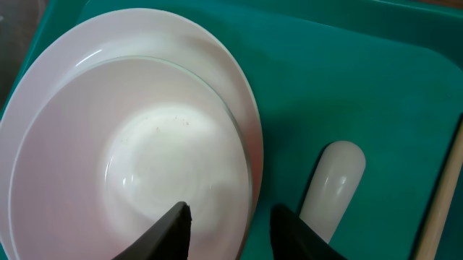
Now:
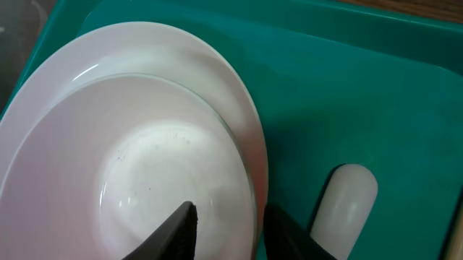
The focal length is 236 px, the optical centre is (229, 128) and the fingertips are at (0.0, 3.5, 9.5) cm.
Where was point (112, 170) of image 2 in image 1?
[115, 152]
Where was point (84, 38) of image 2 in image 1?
[84, 25]
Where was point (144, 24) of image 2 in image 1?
[143, 11]
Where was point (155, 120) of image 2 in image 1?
[155, 103]
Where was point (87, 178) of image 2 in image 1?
[92, 160]
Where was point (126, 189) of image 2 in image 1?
[130, 171]
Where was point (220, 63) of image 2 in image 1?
[219, 50]
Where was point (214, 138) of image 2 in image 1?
[214, 121]
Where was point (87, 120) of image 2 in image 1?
[91, 104]
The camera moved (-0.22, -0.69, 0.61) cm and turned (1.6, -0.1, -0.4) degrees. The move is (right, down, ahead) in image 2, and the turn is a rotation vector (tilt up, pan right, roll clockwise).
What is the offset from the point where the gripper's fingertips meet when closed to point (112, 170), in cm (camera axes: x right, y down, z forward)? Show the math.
Match in image 1: (115, 152)
Lens distortion: small, but the shift is too small to rely on once the turn is undone
Depth by eye: about 13.9 cm
Right of the camera = (x - centre x) * depth / focal length = (112 - 229) * 13.9 / 236 = -6.9 cm
Down from the camera = (y - centre y) * depth / focal length = (170 - 128) * 13.9 / 236 = 2.5 cm
From the fingertips = (right, down, depth) - fingertips = (-6.9, 2.5, 13.9) - (0.0, 3.5, 9.5) = (-6.9, -1.0, 4.4) cm
Between the fingers? no
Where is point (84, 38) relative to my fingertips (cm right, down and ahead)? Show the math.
Match in image 1: (84, 25)
Lens distortion: small
With the camera's turn undone = (84, 25) rotated by (-1.6, 0.1, 0.4) degrees = (87, 32)
Parallax in y = 32 - 38 = -6 px, too small to triangulate
Depth by eye: about 15.2 cm
Right of the camera: about -9.5 cm
Down from the camera: about -5.9 cm
From the fingertips = (right, down, depth) - fingertips = (-9.5, -5.9, 15.2) - (0.0, 3.5, 9.5) = (-9.5, -9.4, 5.7) cm
Between the fingers? no
